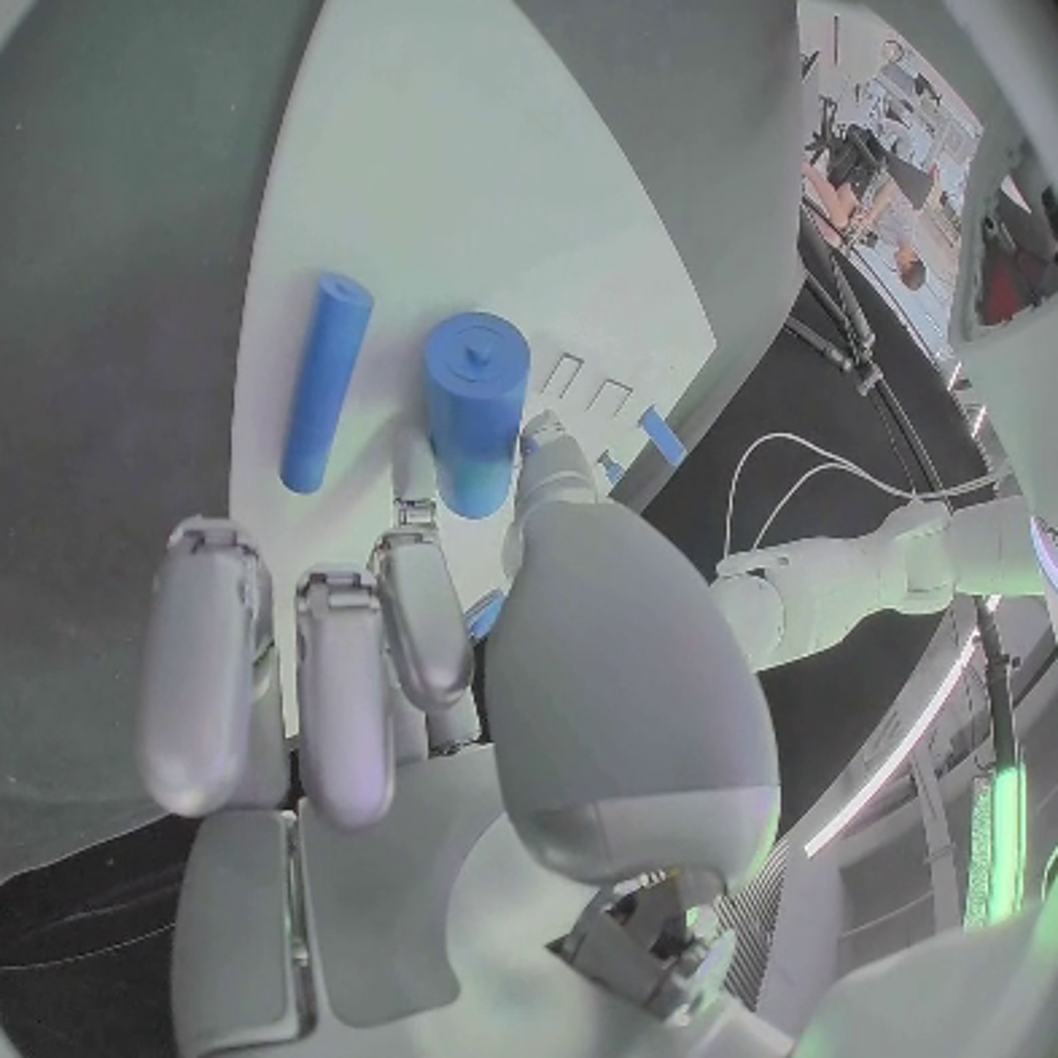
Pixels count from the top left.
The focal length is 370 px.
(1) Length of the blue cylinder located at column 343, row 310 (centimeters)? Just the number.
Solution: 4.9
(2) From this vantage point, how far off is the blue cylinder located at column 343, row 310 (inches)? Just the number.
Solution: 2.9
